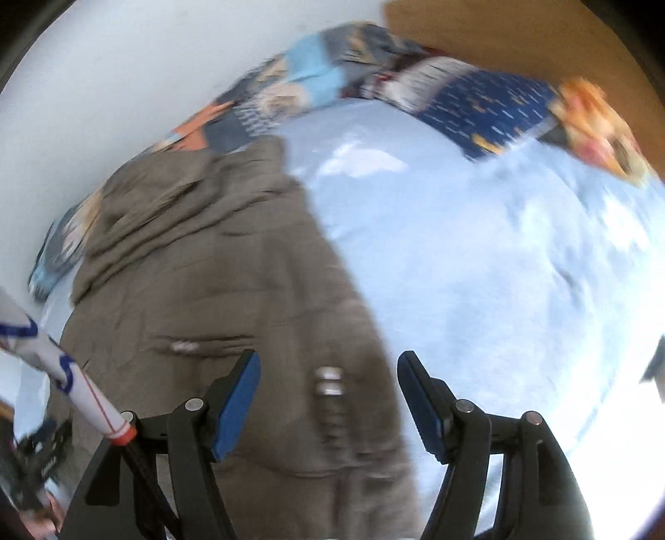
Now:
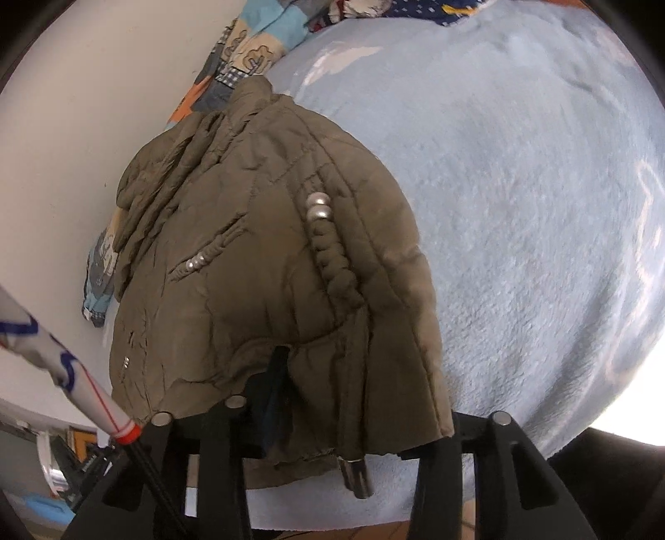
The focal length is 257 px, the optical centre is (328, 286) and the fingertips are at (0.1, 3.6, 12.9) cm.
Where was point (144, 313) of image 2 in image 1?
[108, 352]
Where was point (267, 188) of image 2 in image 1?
[276, 323]
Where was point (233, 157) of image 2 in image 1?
[241, 252]
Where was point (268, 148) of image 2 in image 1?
[282, 274]
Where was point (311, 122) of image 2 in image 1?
[330, 271]
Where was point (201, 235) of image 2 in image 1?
[194, 322]
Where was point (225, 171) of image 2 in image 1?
[229, 263]
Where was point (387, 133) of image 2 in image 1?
[389, 292]
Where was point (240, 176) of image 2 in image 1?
[247, 286]
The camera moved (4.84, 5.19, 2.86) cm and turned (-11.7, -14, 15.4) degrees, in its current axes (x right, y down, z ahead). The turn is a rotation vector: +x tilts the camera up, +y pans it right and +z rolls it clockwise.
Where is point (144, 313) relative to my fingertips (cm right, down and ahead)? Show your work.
Match in image 1: (108, 352)
Lens distortion: too large to triangulate
Depth by eye ≈ 24.4 cm
Right of the camera ≈ -21.7 cm
Down from the camera ≈ 3.2 cm
Offset = (right, down, depth) - fingertips = (-21.7, 3.2, 24.4) - (0.1, 3.6, 12.9) = (-21.8, -0.4, 11.5) cm
If I closed now, would that point be between the fingertips? no
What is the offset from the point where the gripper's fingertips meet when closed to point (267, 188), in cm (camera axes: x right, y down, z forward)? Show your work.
Match in image 1: (276, 323)
Lens distortion: too large to triangulate
Depth by eye ≈ 14.1 cm
Right of the camera ≈ -3.7 cm
Down from the camera ≈ -5.8 cm
Offset = (right, down, depth) - fingertips = (-3.7, -5.8, 14.1) - (0.1, 3.6, 12.9) = (-3.8, -9.4, 1.2) cm
If I closed now, would that point be between the fingertips? no
